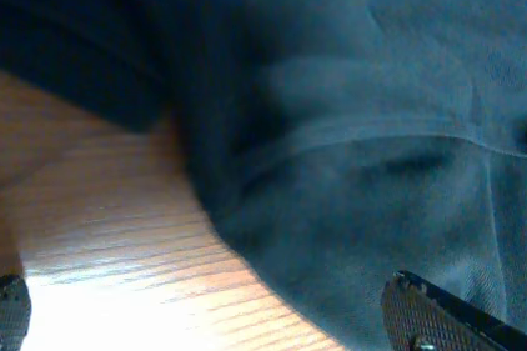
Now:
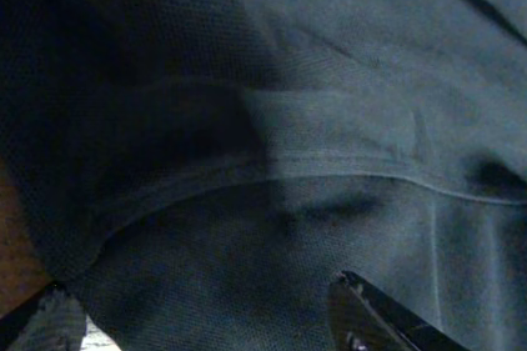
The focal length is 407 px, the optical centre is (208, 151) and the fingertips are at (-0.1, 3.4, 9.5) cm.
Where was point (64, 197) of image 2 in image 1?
[216, 153]
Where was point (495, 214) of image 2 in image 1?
out of view
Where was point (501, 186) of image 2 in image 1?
out of view
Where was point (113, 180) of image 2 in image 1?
[244, 139]
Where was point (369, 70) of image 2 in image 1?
[437, 46]
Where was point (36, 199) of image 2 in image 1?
[199, 154]
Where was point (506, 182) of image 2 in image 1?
out of view
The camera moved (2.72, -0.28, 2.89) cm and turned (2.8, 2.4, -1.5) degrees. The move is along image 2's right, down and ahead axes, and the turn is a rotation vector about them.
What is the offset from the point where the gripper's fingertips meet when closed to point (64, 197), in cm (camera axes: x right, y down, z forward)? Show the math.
Match in image 1: (216, 153)
Lens distortion: small
Corrected for the turn = (216, 153) rotated by (-2.8, -2.4, 1.5) degrees = (199, 173)
Disparity in x = 199 − 64 = 135 px
Pixels from centre = 199 − 208 = -9 px
Depth = (focal length × move right − pixels from centre × move ahead) / disparity = (407 × 2.72 − (-9) × 2.89) / 135 = (1107.04 − (-26.01)) / 135 = 1133.05 / 135 = 8.4 cm
Right of the camera = (x − centre x) × depth / focal length = (64 − 208) × 8.4 / 407 = -3.0 cm
Down from the camera = (y − centre y) × depth / focal length = (197 − 151) × 8.4 / 407 = 0.9 cm
From the fingertips = (right, down, depth) − fingertips = (-3.0, 0.9, 8.4) − (-0.1, 3.4, 9.5) = (-2.9, -2.5, -1.1) cm
If I closed now, would that point be between the fingertips? no
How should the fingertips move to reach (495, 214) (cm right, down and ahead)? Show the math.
Match in image 1: out of view, so can't triangulate
Estimated depth ≈ 17.8 cm
Right of the camera ≈ 12.7 cm
Down from the camera ≈ 2.8 cm
From the fingertips = (right, down, depth) − fingertips = (12.7, 2.8, 17.8) − (-0.1, 3.4, 9.5) = (12.8, -0.6, 8.3) cm
If I closed now, would that point be between the fingertips? no
